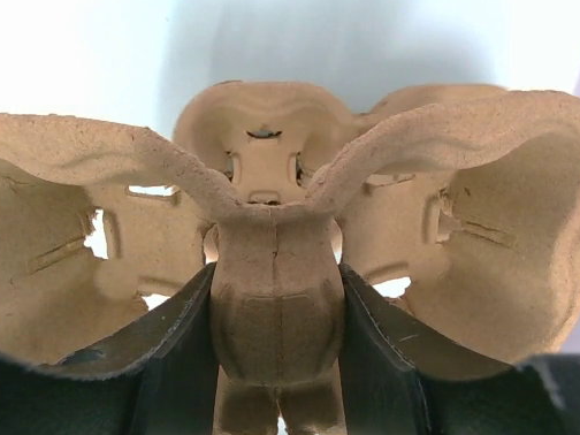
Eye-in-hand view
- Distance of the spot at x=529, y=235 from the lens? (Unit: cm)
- The spot at x=529, y=235 sits about 14 cm away.
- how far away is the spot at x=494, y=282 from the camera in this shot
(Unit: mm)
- 159 mm from the camera.
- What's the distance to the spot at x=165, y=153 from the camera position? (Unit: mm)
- Estimated at 101 mm.
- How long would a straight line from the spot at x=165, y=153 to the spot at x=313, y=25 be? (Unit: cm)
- approx 22 cm
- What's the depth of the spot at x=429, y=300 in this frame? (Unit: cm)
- Maybe 17 cm.
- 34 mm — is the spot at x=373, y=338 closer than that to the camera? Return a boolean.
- false
